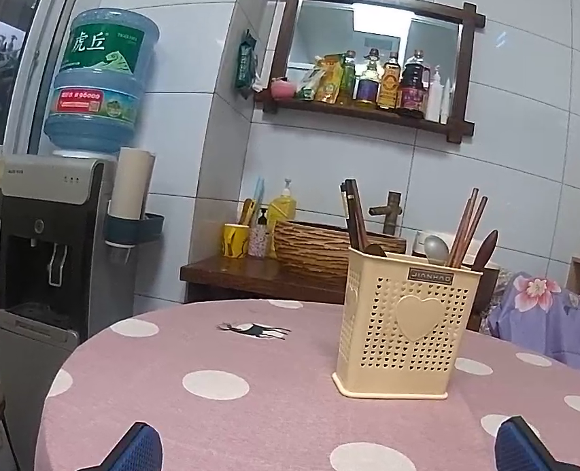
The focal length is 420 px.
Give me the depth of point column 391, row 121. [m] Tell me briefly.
Its depth is about 1.43 metres.
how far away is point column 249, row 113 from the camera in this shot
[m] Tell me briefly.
About 1.50 metres from the camera.
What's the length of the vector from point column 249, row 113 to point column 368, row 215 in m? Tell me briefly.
0.58 metres
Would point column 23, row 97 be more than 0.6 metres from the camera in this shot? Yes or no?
yes
